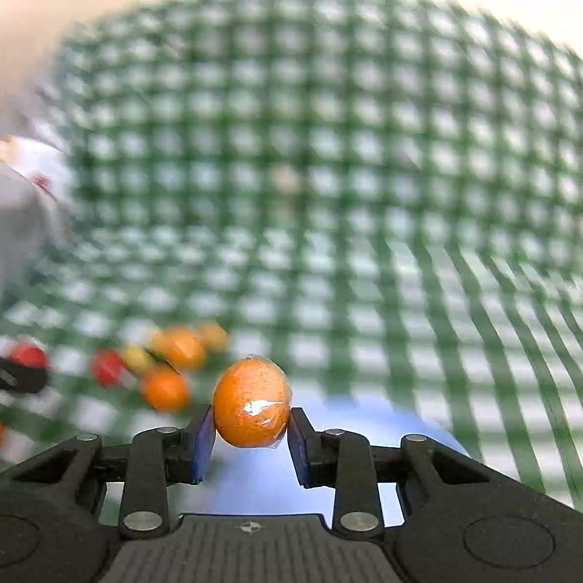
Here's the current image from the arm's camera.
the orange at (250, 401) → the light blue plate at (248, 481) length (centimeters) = 15
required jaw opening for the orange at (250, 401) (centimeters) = 3
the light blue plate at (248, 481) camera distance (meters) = 0.26
